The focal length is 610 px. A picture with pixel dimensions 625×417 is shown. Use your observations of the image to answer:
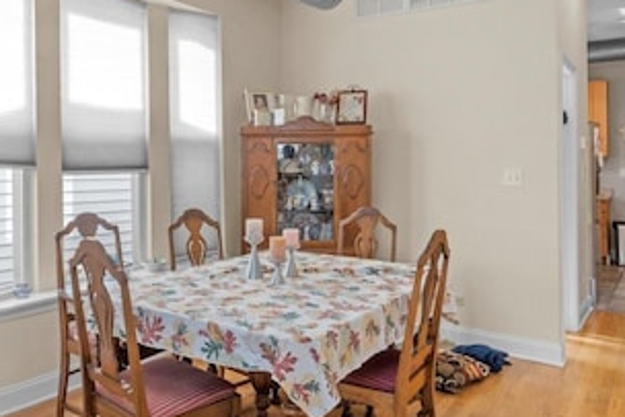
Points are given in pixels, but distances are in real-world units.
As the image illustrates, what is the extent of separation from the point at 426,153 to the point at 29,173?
9.10ft

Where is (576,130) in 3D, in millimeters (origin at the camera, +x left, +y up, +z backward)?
(-2119, 656, -5200)

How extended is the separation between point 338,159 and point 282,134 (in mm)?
451

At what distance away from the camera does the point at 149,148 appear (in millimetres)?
4099

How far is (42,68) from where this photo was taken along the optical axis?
335cm

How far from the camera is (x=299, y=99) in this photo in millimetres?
4662

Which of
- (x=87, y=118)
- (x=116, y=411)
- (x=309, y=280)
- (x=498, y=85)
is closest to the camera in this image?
(x=116, y=411)

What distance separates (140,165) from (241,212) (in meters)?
1.05

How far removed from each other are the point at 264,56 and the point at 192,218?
1906 mm

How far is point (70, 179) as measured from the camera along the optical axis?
3.68 meters

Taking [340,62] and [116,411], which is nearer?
[116,411]

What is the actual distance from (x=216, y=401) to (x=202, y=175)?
2.49m

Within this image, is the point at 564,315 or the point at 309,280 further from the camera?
the point at 564,315

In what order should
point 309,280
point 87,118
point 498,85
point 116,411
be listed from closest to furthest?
point 116,411 → point 309,280 → point 87,118 → point 498,85

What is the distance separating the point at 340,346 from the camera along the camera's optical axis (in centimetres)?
219

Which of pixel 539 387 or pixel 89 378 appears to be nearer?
pixel 89 378

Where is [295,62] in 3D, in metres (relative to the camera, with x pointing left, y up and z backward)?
(0.16, 1.26, -5.16)

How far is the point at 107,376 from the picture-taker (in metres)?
2.16

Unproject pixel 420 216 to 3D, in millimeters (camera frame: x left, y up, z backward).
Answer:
(-783, -45, -4709)

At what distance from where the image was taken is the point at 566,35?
4622 millimetres

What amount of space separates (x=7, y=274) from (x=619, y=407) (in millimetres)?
3458

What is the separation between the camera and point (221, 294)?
260 cm

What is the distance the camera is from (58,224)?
353 centimetres
